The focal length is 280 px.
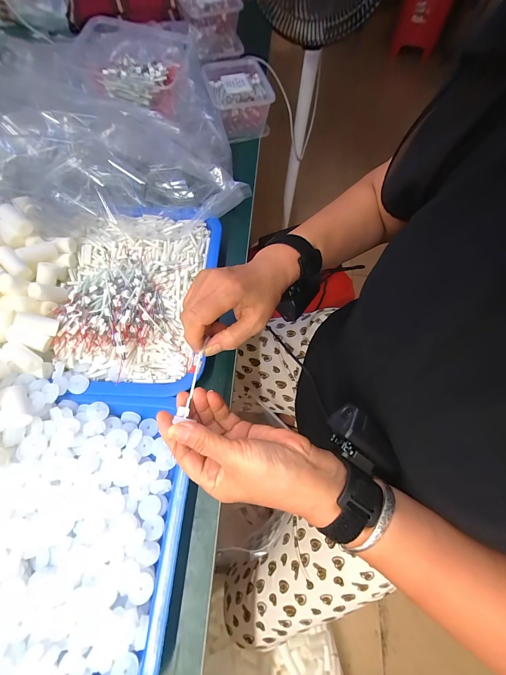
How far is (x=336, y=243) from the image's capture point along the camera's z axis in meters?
0.336

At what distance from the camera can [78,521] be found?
272 millimetres

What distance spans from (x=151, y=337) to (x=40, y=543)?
22.2 cm

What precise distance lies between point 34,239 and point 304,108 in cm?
79.0

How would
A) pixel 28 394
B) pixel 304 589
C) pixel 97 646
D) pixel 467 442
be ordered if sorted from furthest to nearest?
1. pixel 304 589
2. pixel 28 394
3. pixel 97 646
4. pixel 467 442

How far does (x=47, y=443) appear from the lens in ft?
0.936

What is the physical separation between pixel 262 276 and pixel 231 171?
320 mm

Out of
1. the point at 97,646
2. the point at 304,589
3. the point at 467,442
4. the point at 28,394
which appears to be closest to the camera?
the point at 467,442

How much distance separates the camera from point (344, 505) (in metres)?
0.213

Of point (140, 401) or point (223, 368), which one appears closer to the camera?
point (140, 401)

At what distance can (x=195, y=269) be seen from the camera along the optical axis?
397 millimetres

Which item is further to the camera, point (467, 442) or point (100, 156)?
point (100, 156)

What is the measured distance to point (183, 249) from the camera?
1.350ft

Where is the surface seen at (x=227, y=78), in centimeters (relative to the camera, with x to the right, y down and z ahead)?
(-4.7, -48.7, 52.7)

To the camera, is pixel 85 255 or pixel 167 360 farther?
pixel 85 255

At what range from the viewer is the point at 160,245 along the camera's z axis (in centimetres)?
40.9

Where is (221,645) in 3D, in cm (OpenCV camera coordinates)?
(-7.0, 68.0, 62.0)

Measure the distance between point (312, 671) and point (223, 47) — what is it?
1365mm

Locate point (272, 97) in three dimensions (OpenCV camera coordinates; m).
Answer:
(0.036, -0.441, 0.515)

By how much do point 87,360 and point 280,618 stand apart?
19.16 inches

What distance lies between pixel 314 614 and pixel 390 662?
27.66 inches

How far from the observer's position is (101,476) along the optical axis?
0.286m

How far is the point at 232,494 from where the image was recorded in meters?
0.224
